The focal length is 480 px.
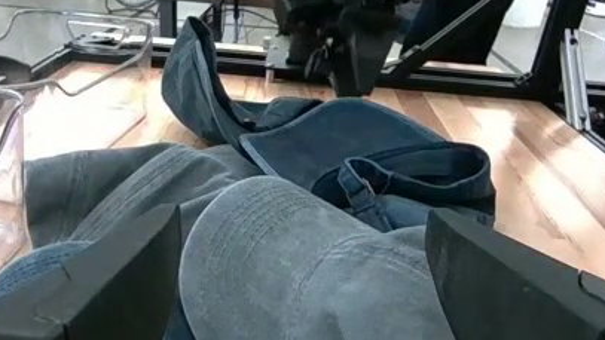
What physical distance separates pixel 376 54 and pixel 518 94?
1.384 ft

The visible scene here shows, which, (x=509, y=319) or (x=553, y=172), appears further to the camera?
(x=553, y=172)

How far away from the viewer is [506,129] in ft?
2.168

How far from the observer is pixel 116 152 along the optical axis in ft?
1.199

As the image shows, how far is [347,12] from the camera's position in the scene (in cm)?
45.8

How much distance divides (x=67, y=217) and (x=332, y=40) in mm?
317

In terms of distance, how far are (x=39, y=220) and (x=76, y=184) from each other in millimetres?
34

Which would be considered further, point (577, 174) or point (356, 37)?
point (577, 174)

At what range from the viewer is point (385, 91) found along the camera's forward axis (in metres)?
0.763

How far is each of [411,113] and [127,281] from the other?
2.120 ft

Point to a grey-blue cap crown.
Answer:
(311,293)

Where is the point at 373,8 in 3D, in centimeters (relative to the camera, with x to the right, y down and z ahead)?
(6.7, -15.4, 45.5)

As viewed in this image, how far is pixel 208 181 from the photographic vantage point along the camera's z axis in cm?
34.7

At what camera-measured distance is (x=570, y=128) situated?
2.262 feet

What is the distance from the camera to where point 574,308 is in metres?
0.067

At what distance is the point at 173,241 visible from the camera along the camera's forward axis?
0.097m

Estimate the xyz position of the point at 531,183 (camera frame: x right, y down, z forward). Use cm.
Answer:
(24.3, 1.4, 52.8)

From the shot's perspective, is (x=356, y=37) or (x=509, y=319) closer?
(x=509, y=319)
